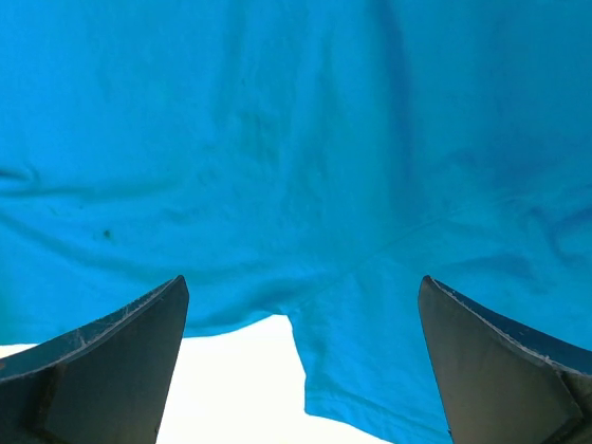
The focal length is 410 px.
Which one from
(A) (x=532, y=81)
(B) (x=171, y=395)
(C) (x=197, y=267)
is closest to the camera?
(A) (x=532, y=81)

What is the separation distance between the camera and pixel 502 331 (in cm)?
9.3

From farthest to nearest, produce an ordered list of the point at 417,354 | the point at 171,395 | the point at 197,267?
the point at 171,395 > the point at 197,267 > the point at 417,354

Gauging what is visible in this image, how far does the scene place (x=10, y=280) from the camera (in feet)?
1.244

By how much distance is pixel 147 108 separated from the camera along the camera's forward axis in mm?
281

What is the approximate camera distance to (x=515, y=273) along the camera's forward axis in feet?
0.678

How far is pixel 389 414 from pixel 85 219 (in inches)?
10.38

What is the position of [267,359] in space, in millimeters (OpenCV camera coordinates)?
(-19, 94, 280)

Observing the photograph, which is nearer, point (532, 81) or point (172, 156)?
point (532, 81)

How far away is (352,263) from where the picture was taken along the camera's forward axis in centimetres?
24.2

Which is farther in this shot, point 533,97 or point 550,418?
point 533,97

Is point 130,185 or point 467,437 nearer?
point 467,437

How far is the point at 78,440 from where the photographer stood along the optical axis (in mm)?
80

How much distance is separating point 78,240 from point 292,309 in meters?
0.189

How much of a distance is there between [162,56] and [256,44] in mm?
68

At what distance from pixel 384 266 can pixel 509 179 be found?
7.9 centimetres

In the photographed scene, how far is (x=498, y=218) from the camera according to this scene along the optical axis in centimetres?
20.4

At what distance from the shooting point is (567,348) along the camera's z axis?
8.2 cm

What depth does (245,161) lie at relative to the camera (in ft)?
0.846

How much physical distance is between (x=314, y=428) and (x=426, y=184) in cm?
17.9

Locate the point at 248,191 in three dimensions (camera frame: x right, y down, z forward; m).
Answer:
(-0.029, -0.019, 0.261)

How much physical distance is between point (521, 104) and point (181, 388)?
297 mm

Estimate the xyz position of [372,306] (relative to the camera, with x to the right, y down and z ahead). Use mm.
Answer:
(45, 49, 241)
